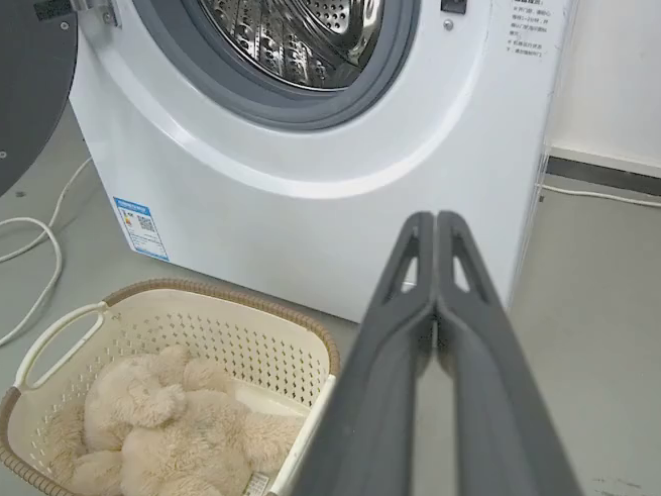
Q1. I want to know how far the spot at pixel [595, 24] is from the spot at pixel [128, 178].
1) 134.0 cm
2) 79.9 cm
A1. 2

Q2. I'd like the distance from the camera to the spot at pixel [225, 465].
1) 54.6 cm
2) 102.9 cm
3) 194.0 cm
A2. 1

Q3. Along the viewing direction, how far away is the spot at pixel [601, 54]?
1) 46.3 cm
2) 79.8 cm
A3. 2

